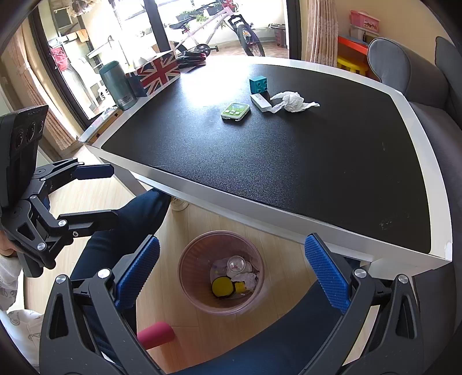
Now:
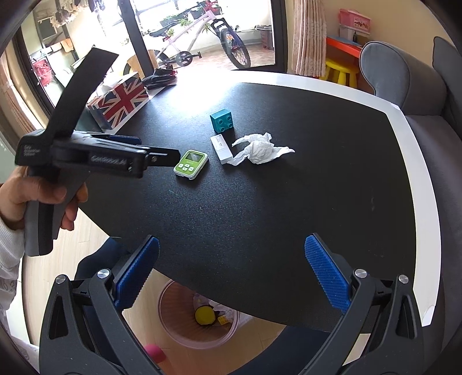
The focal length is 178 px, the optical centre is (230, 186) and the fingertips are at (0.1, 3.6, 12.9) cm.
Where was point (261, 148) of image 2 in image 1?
[295, 99]
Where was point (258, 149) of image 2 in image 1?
[293, 100]
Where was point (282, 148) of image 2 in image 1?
[310, 103]
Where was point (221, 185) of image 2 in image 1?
[263, 125]
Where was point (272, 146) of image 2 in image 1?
[302, 101]
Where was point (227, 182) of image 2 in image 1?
[268, 123]
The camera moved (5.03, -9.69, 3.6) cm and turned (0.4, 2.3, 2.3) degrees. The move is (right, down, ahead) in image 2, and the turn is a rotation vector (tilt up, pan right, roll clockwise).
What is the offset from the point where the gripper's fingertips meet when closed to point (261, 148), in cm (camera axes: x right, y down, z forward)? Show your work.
Match in image 1: (295, 99)
Lens distortion: too large to triangulate
Depth by eye ≈ 22.6 cm
Right of the camera ≈ 4.0 cm
Down from the camera ≈ -5.1 cm
Offset = (right, down, depth) - fingertips = (4.0, -5.1, 22.6) - (0.1, 3.6, 12.9) = (3.9, -8.7, 9.7) cm
If I closed now, would that point be between the fingertips? no
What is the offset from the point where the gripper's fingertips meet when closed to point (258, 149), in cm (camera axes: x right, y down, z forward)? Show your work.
Match in image 1: (293, 100)
Lens distortion: too large to triangulate
Depth by eye ≈ 22.6 cm
Right of the camera ≈ 3.7 cm
Down from the camera ≈ -4.8 cm
Offset = (right, down, depth) - fingertips = (3.7, -4.8, 22.6) - (0.1, 3.6, 12.9) = (3.6, -8.4, 9.7) cm
If I closed now, would that point be between the fingertips? no
